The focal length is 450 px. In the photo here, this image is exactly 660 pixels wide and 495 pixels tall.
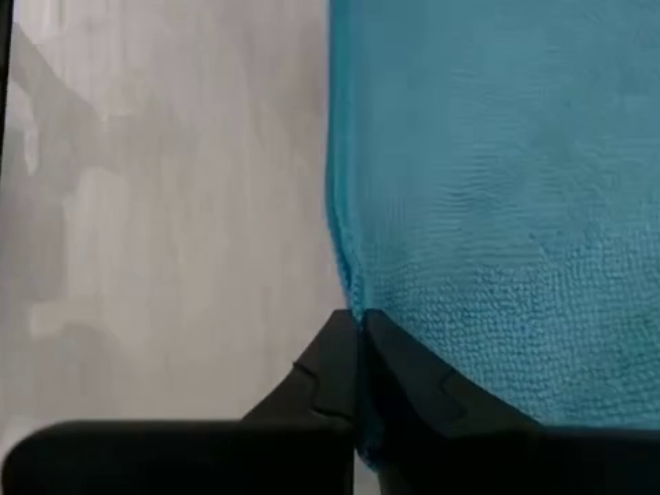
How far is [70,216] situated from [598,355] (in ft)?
0.576

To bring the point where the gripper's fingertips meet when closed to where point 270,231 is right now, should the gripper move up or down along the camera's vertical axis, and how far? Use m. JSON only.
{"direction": "up", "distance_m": 0.024}

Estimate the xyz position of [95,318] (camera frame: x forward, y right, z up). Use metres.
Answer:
(0.150, -0.080, -0.024)

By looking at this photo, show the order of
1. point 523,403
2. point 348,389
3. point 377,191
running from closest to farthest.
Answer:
1. point 348,389
2. point 523,403
3. point 377,191

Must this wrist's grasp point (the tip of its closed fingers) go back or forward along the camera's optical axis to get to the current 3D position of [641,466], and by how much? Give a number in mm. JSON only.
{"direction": "back", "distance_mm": 73}

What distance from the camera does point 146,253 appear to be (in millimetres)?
153

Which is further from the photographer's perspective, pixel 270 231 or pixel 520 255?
pixel 270 231

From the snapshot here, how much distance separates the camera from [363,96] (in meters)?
0.139

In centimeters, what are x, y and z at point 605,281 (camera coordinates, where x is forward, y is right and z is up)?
(10.8, 6.7, -0.8)

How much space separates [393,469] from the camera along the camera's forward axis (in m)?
0.076

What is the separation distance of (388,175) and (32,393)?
0.139 meters

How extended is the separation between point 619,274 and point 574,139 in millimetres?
38

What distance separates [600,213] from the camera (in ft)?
0.371

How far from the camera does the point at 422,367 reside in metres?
0.074

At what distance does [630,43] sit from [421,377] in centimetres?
11.6

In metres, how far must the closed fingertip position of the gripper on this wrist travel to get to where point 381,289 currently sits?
0.015

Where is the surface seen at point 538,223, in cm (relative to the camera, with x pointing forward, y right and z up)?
(11.6, 5.4, 0.6)

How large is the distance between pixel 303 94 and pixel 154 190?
2.48 inches

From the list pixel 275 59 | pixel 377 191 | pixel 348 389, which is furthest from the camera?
pixel 275 59

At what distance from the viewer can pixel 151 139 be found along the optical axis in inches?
6.53

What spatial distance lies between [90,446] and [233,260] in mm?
110

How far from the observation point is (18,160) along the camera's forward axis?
0.179 meters

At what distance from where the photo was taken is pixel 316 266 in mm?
136

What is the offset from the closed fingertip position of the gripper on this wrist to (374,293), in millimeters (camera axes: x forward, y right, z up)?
(12, 4, 7)

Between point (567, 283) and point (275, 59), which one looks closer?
point (567, 283)

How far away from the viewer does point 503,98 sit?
0.128m

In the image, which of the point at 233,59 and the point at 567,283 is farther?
the point at 233,59
